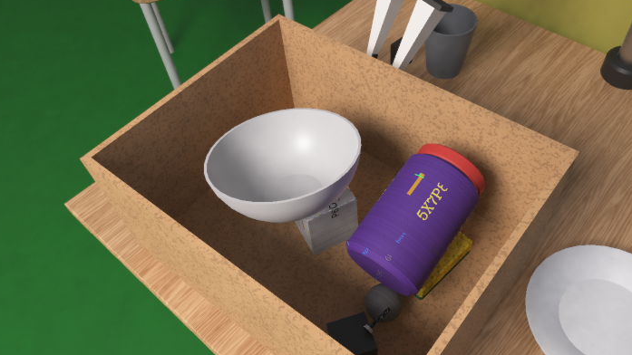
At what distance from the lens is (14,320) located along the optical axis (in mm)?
1372

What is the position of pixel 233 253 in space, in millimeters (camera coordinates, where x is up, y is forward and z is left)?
(-94, 666, 102)

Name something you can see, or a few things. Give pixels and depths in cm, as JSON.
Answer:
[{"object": "ball", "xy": [382, 302], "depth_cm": 56.1}, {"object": "block", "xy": [354, 337], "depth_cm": 53.8}, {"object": "cup", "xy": [447, 47], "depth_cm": 77.6}, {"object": "plate", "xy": [612, 322], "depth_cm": 56.0}]

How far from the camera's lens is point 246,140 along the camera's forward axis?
62.9cm

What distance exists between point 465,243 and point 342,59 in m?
0.265

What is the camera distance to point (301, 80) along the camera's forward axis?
0.738 m

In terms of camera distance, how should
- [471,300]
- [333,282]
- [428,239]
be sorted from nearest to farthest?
[471,300], [428,239], [333,282]

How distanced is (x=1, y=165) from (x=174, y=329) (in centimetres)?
85.4

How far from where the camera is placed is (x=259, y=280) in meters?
0.638

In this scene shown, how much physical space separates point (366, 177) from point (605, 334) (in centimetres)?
34.3

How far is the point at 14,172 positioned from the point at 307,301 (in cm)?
142.1

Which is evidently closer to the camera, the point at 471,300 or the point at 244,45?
the point at 471,300

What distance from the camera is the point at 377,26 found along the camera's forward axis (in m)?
0.649

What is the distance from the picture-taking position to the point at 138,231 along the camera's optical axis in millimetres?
623

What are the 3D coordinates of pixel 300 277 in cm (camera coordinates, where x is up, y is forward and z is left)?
(-12.0, 63.5, 1.8)

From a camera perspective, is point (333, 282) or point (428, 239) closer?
point (428, 239)

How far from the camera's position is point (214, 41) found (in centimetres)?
202.5

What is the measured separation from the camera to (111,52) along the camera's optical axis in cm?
203.6
